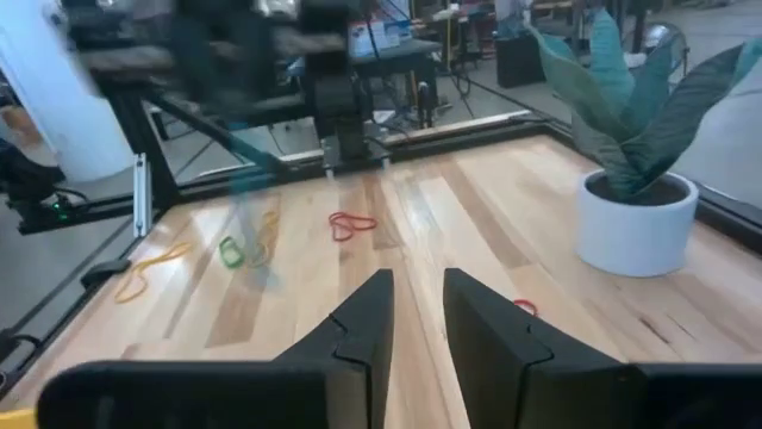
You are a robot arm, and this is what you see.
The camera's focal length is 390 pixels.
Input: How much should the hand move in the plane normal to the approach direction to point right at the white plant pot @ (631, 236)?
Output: right: 21.4 centimetres and down: 8.3 centimetres
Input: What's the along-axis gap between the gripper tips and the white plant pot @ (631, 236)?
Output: approx. 22.4 centimetres
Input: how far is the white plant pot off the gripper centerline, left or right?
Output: right: 21.4 centimetres
